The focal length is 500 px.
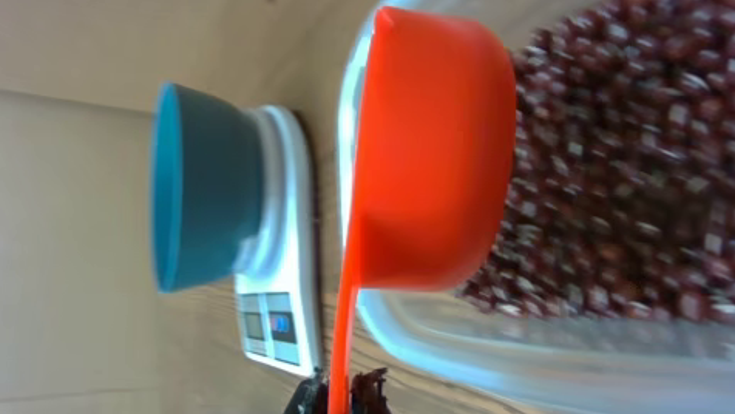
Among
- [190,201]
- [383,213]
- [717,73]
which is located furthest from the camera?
[190,201]

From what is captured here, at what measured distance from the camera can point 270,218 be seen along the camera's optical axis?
371mm

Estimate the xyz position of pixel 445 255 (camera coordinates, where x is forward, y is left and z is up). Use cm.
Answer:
(9.9, -1.5, -1.0)

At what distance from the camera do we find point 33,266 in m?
0.99

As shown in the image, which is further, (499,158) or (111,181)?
(111,181)

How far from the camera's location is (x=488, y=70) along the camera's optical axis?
0.330ft

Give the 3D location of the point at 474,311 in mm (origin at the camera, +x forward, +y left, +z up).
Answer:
(174, -37, -36)

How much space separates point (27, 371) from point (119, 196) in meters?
0.40

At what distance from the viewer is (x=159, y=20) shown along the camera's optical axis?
0.72 meters

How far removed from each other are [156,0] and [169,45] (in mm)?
127

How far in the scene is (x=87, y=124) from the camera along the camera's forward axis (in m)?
1.04

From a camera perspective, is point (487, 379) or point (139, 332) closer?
point (487, 379)

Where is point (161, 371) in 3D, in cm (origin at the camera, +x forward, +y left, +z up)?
(106.1, 44.8, -35.8)

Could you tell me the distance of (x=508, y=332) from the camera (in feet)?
0.53

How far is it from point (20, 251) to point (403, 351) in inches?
42.92

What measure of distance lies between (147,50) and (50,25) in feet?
0.45

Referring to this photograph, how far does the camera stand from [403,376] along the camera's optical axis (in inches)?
10.77

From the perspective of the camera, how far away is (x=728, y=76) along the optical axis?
119 millimetres

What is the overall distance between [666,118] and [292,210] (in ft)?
0.89

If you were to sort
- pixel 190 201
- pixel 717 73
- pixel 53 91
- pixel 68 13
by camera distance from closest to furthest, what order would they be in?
1. pixel 717 73
2. pixel 190 201
3. pixel 68 13
4. pixel 53 91

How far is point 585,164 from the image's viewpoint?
0.496 ft

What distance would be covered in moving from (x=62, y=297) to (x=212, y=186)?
0.88 metres

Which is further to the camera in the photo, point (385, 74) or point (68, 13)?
point (68, 13)
